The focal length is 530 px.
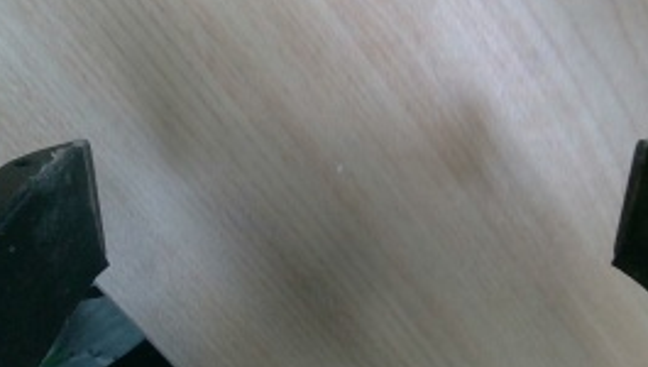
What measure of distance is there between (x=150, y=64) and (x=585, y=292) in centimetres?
11.7

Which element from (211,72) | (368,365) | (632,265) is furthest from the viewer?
(368,365)

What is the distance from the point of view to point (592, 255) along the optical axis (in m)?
0.131

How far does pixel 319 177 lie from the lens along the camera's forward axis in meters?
0.122

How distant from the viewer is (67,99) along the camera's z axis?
0.375 ft

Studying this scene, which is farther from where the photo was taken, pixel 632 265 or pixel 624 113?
pixel 624 113

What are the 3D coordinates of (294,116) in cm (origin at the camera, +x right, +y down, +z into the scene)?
(-0.7, -1.5, 11.8)

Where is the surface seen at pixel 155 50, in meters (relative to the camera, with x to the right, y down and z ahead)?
(-0.036, -0.029, 0.112)

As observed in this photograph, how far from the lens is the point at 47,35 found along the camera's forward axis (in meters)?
0.110

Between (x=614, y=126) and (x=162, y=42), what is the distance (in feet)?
0.343

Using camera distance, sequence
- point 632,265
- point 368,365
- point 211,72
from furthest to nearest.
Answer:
point 368,365 → point 211,72 → point 632,265

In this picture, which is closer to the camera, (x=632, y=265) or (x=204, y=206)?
(x=632, y=265)

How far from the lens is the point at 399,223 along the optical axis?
0.413 feet

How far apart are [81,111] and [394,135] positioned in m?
0.069

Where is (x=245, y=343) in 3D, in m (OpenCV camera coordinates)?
(-0.019, 0.038, 0.132)

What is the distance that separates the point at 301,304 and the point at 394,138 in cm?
4.5

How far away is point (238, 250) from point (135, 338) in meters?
0.038

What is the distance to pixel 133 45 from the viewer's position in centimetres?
11.2

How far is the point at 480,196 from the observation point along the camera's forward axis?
125 mm

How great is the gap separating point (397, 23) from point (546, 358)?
0.301 ft

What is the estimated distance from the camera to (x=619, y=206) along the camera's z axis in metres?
0.128

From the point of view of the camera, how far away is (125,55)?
0.112 metres
